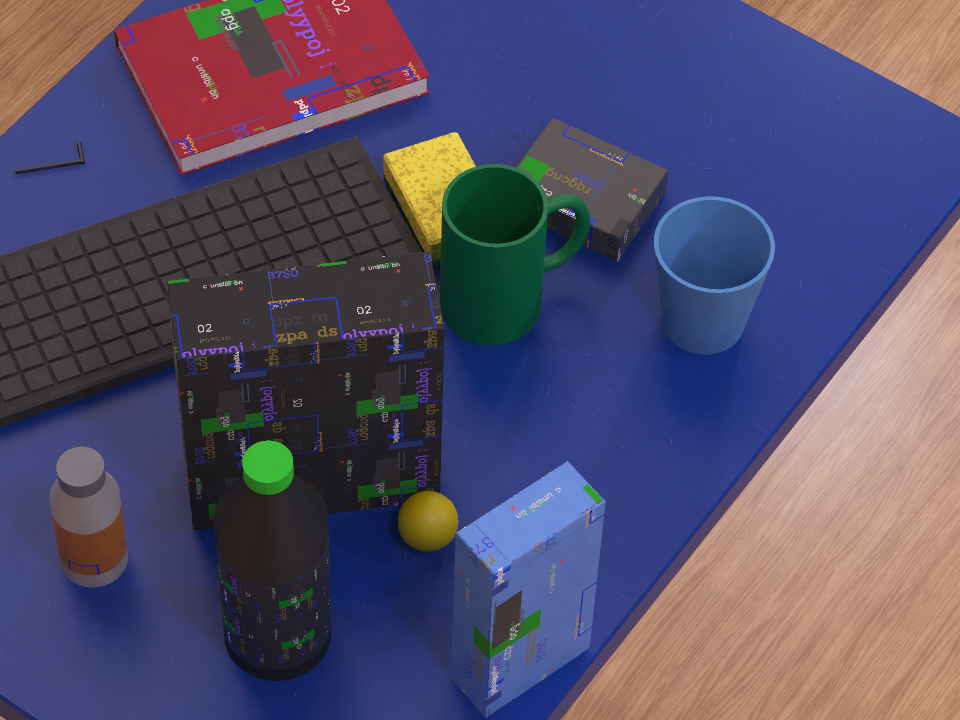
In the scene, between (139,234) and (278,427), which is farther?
(139,234)

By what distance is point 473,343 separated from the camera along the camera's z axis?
2096mm

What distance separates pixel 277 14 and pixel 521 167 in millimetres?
233

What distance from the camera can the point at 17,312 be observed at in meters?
2.081

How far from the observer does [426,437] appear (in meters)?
1.956

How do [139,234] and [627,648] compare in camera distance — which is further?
[627,648]

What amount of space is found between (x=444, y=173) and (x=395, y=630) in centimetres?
36.0

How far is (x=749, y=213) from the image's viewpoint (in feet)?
6.753

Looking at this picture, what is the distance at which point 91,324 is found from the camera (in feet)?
6.825

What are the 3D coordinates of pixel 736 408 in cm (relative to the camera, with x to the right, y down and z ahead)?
(17.5, 3.3, 207.0)

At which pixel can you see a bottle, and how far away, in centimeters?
(88, 519), 191.2 centimeters

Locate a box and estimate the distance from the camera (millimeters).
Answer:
[596, 181], 2147 millimeters

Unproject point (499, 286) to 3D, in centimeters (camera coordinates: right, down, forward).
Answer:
(1.3, -5.0, 204.1)

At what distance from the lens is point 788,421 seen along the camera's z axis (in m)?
2.076

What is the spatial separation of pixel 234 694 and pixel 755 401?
41.7 centimetres

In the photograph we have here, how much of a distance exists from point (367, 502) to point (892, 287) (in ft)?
1.359

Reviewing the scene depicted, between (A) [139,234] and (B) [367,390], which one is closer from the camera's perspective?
(B) [367,390]

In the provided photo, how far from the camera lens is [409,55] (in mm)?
2222

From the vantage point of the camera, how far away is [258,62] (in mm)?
2214
